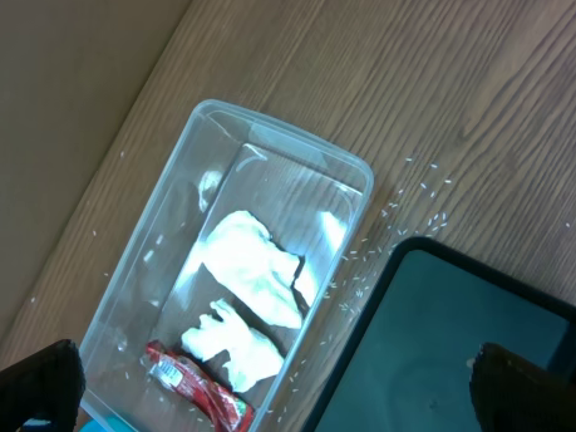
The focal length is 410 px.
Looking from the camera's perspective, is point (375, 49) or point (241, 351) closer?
point (241, 351)

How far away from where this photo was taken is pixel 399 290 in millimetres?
400

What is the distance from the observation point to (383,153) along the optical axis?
42.7 cm

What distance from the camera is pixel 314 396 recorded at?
0.414 metres

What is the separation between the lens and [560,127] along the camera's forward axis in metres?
0.384

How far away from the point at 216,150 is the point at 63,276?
28.2cm

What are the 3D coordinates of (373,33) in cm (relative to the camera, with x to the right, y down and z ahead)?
(9.3, -20.1, 44.8)

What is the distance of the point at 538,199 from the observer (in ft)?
1.252

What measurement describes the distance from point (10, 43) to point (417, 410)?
0.509 m

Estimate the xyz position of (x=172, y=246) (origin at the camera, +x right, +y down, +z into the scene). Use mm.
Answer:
(-127, 34, 443)

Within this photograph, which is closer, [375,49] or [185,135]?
[185,135]

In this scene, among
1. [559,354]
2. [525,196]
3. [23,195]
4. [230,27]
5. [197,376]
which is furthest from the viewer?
[230,27]

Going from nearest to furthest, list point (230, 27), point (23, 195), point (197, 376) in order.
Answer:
point (197, 376) → point (23, 195) → point (230, 27)

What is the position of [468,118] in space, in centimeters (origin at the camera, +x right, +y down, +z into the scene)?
(17.9, -9.7, 40.8)

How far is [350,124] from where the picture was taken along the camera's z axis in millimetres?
441

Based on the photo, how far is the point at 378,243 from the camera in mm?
417

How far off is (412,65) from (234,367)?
0.365 meters

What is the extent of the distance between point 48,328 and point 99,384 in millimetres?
169

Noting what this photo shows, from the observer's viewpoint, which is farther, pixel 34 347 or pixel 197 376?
pixel 34 347

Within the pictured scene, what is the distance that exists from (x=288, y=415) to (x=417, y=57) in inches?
15.60

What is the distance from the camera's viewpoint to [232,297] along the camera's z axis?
0.449 m

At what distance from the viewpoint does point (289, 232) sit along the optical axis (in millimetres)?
445

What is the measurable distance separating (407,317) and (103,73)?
0.431m
